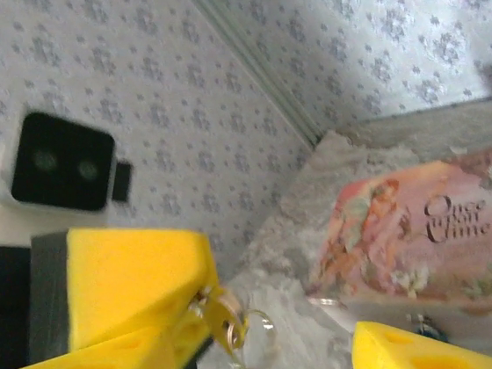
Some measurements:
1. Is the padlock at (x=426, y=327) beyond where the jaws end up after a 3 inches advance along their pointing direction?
Yes
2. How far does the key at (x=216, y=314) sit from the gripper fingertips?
Around 0.7 inches to the key at (x=216, y=314).
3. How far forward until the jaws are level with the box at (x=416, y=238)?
About 8.8 inches.
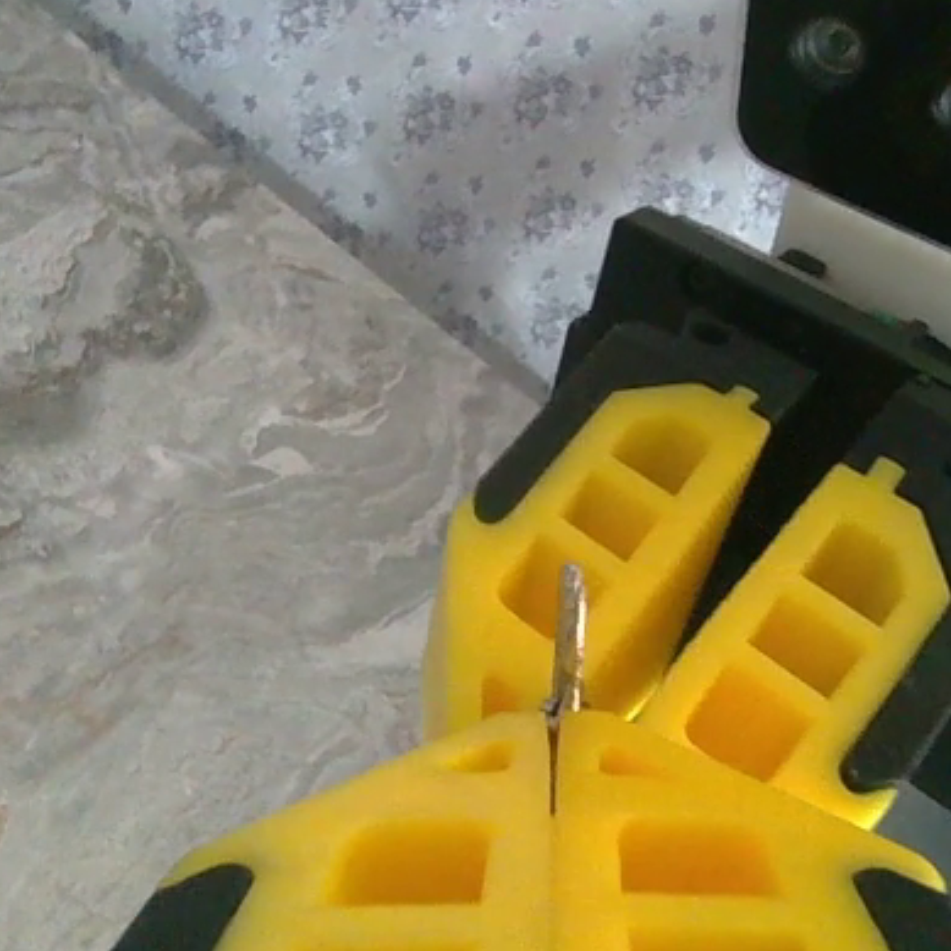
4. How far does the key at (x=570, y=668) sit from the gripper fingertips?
Around 0.4 inches to the key at (x=570, y=668).
